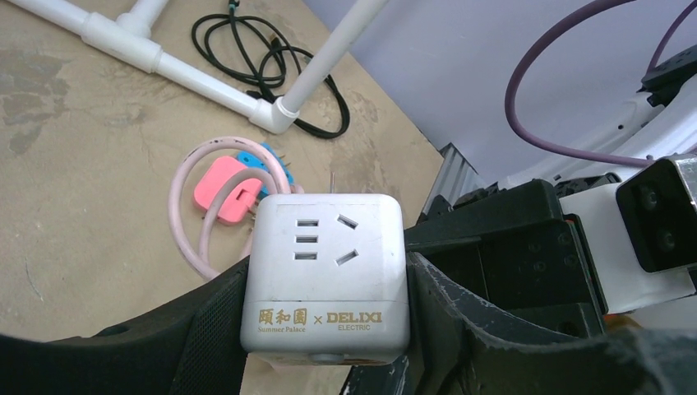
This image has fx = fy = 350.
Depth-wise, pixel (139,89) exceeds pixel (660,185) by 245 mm.
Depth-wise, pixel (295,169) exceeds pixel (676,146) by 168 mm.
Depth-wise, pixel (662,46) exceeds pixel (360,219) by 417 mm.
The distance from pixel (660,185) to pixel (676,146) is 237 mm.
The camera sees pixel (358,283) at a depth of 118 mm.
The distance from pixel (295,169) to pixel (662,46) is 601 mm.
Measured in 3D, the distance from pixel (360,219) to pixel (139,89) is 371 mm.
